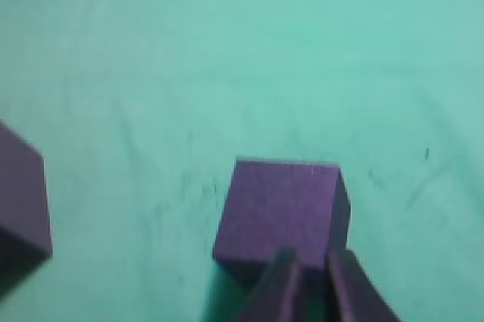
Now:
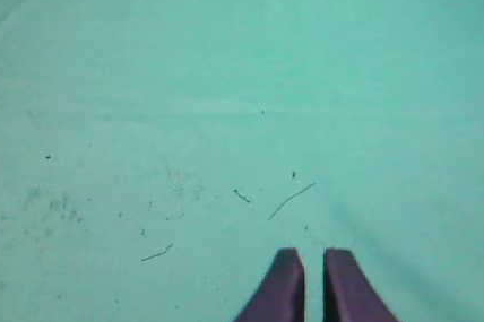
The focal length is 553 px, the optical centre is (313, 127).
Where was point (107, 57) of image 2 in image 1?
[220, 2]
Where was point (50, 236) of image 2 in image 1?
[210, 226]
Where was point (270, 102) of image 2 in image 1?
[393, 54]
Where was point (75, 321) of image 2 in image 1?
hidden
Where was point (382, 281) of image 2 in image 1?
out of view
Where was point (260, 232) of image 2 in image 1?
[398, 221]
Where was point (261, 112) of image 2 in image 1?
[385, 68]
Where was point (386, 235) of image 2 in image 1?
out of view
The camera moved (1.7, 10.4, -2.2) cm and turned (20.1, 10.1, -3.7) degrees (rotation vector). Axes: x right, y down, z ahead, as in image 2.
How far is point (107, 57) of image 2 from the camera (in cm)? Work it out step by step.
In image 1: (220, 2)
Lens distortion: small
Without the rotation = (220, 2) rotated by (-20.1, -10.1, 3.7) degrees = (120, 188)
Shift in y = 188 - 57 = 131 px
Pixels from centre = 188 - 127 = 61 px
Depth = (focal length * move down - pixels from centre * move ahead) / shift = (553 * 10.4 - 61 * (-2.2)) / 131 = (5751.2 - (-134.2)) / 131 = 5885.4 / 131 = 44.9 cm
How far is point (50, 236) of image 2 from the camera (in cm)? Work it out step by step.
In image 1: (210, 226)
Lens distortion: small
Without the rotation = (210, 226) rotated by (-20.1, -10.1, 3.7) degrees = (66, 450)
Shift in y = 450 - 236 = 214 px
Pixels from centre = 450 - 127 = 323 px
Depth = (focal length * move down - pixels from centre * move ahead) / shift = (553 * 10.4 - 323 * (-2.2)) / 214 = (5751.2 - (-710.6)) / 214 = 6461.8 / 214 = 30.2 cm
